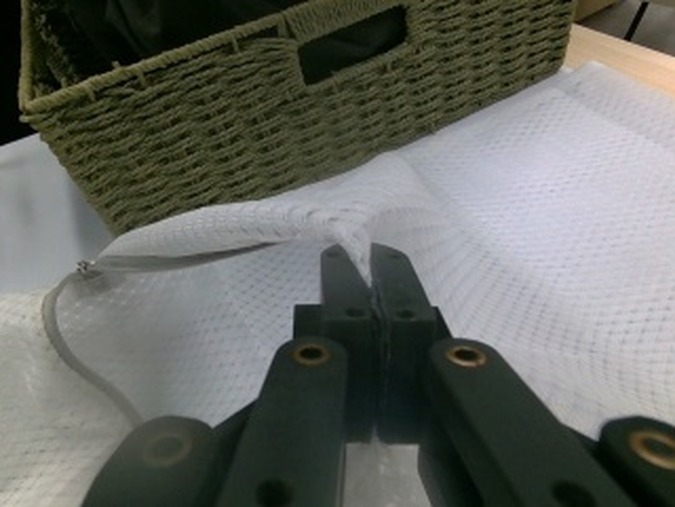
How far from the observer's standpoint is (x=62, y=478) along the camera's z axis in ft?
0.69

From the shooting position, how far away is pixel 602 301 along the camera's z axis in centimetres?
23.6

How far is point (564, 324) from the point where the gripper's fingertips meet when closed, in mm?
162

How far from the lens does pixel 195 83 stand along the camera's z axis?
10.09 inches

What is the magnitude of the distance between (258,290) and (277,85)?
0.412 feet

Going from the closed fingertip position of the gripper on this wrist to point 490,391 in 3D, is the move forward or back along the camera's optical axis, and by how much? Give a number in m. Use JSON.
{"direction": "back", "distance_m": 0.048}

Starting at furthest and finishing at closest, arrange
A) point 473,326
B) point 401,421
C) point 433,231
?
point 433,231
point 473,326
point 401,421

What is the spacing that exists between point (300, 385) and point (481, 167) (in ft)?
0.93

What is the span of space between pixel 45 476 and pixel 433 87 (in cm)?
33.1

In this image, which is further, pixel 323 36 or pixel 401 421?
pixel 323 36

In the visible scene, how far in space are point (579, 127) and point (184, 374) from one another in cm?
30.6

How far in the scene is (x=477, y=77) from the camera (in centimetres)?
34.4

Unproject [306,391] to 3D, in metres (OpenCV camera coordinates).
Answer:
(-0.004, 0.020, 0.065)

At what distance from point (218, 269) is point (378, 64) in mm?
169

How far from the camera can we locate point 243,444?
0.180 feet

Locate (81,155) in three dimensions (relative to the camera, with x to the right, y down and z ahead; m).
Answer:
(-0.144, -0.055, 0.250)

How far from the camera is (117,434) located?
0.22 metres

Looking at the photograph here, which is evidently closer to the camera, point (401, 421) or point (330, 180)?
point (401, 421)

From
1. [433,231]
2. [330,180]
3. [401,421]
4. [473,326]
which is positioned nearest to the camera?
[401,421]

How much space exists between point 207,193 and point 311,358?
0.25m

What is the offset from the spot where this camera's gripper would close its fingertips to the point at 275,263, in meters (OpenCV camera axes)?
(-0.043, 0.000, 0.172)

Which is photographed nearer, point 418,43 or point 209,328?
point 209,328

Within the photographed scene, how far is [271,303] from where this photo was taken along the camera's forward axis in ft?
0.87

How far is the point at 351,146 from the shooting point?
330 mm

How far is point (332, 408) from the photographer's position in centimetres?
6.2

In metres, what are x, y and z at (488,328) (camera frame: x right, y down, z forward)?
(0.076, 0.038, 0.235)

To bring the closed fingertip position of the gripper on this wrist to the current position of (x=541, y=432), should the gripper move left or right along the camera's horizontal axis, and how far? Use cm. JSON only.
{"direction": "right", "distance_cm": 2.1}
